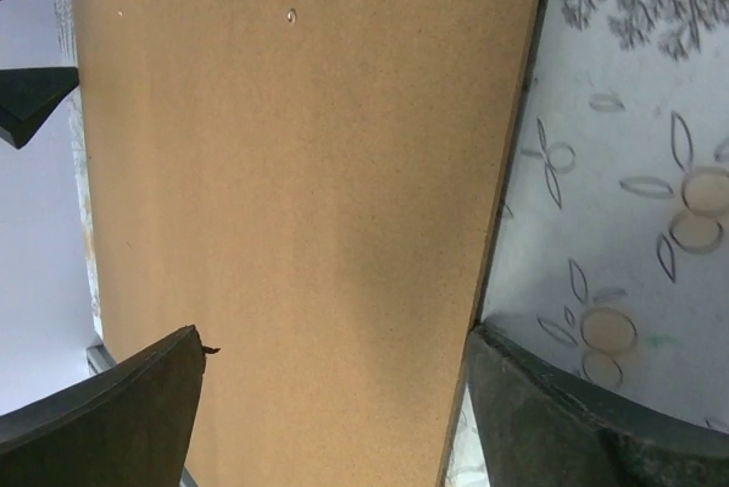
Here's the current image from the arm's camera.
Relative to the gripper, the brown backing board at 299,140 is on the left.
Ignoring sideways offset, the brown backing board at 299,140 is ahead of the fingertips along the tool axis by 0.085 meters.
